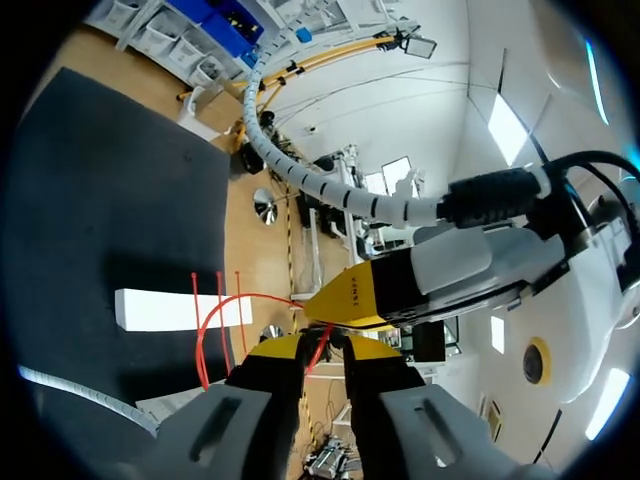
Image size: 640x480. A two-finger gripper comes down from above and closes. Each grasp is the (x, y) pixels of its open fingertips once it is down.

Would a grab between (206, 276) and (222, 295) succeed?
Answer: No

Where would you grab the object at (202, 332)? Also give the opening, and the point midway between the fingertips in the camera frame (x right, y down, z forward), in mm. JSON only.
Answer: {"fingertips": [[200, 300], [218, 314]], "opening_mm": 45, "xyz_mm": [-198, 108, 311]}

